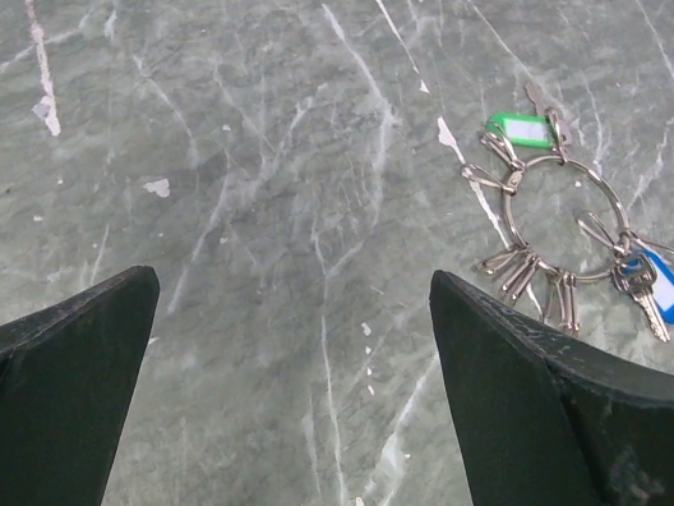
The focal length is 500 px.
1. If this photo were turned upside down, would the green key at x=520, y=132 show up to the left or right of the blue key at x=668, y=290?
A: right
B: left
A
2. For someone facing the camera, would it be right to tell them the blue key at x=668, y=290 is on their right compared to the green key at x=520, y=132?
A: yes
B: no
B
